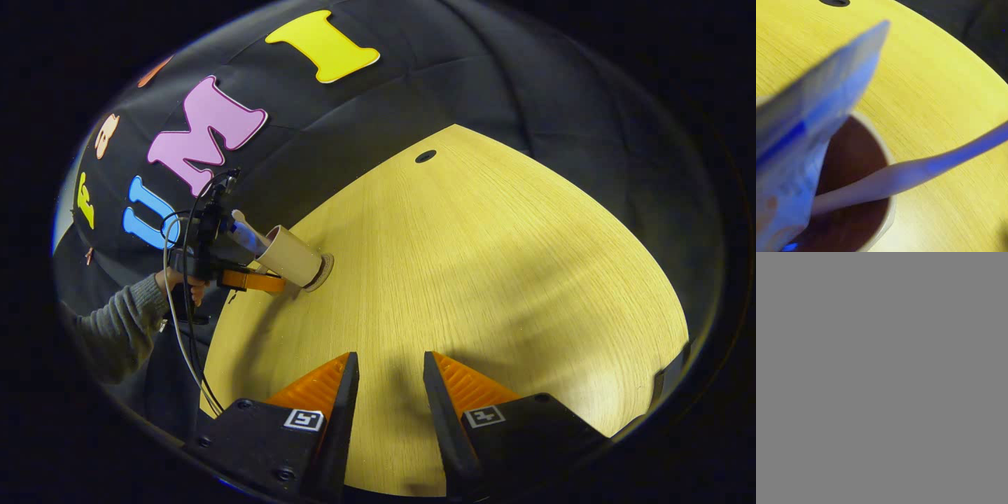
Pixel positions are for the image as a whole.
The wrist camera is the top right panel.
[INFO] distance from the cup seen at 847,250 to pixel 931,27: 466mm
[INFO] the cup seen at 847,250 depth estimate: 76mm
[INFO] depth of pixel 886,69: 308mm
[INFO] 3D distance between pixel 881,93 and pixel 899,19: 221mm
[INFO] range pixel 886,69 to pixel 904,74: 28mm
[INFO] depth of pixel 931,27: 436mm
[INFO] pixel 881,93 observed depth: 281mm
